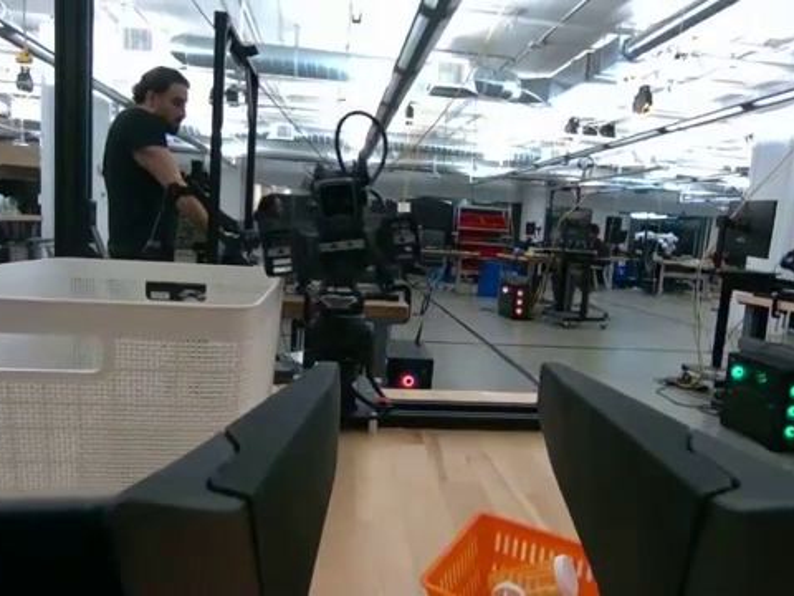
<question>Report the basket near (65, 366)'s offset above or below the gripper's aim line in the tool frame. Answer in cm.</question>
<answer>Down by 12.5cm</answer>
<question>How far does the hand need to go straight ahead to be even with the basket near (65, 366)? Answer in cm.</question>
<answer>24.0cm</answer>
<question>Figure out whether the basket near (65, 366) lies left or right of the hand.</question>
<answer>Left</answer>
